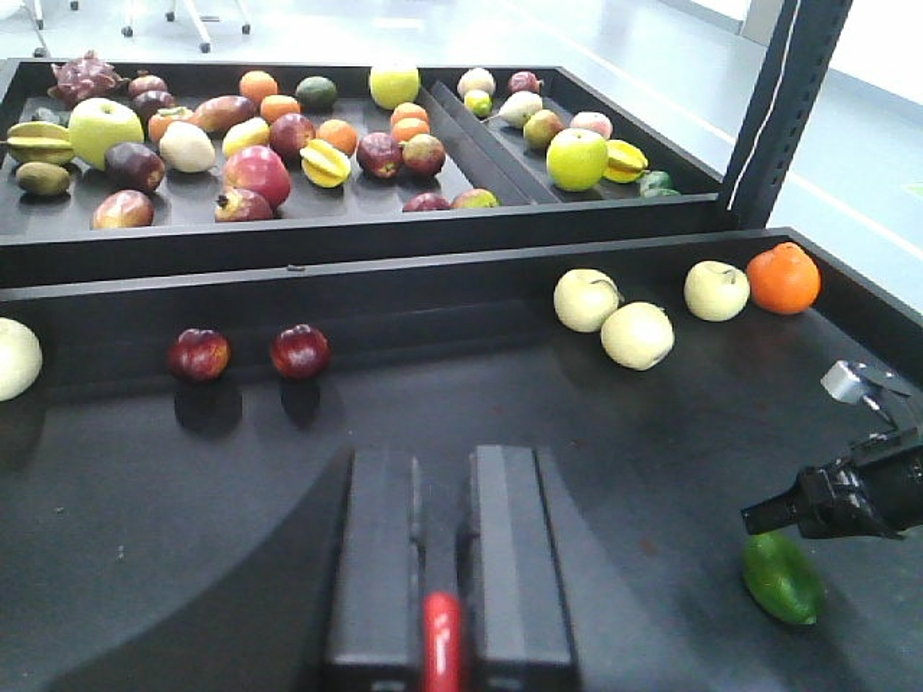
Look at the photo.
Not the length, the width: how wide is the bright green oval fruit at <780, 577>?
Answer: 55 mm
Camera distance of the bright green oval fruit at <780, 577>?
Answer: 588 mm
